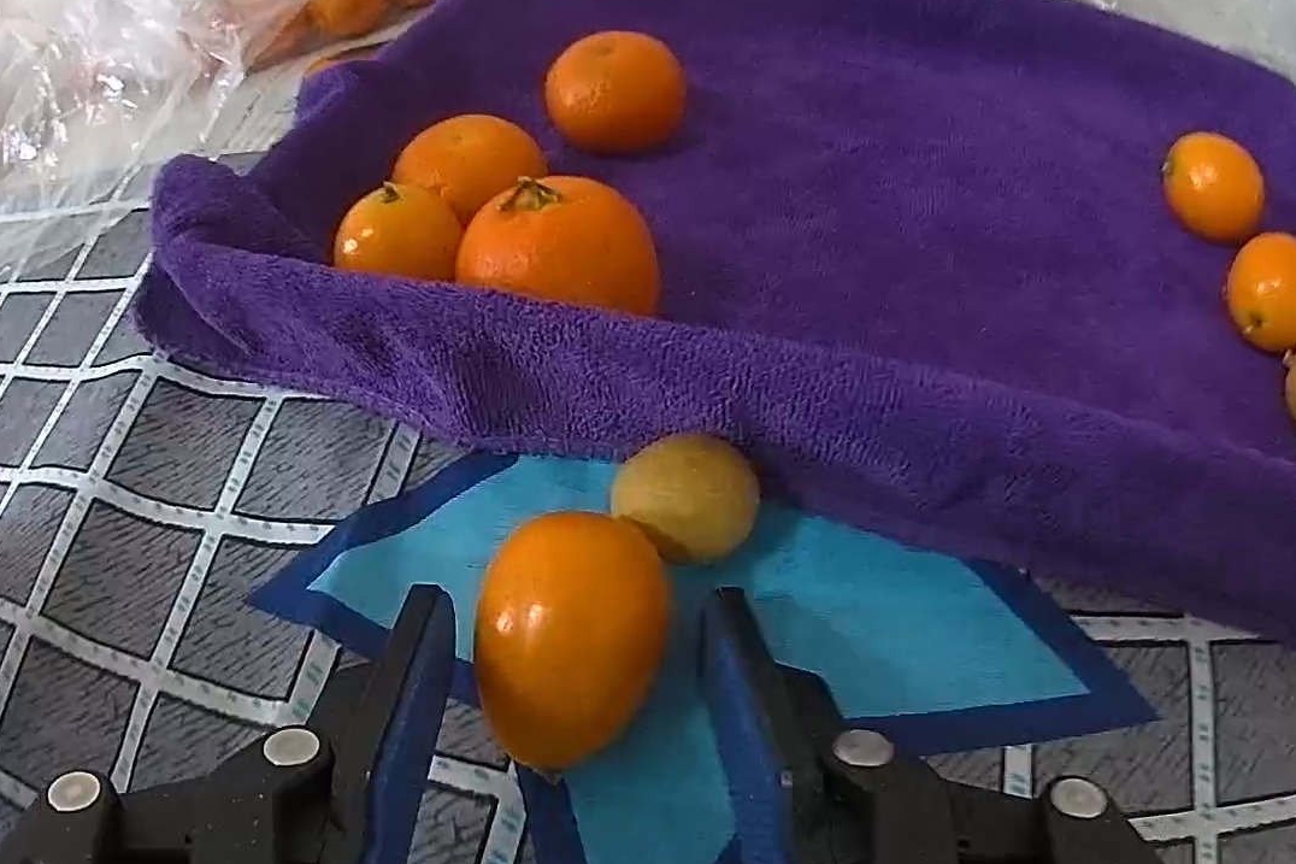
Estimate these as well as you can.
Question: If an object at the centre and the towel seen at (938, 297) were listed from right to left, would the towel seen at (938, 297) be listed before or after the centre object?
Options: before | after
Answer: before

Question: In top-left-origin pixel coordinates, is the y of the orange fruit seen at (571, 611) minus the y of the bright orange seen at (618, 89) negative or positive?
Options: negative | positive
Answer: positive

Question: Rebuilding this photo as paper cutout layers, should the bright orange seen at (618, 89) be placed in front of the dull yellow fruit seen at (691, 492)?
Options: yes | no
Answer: no

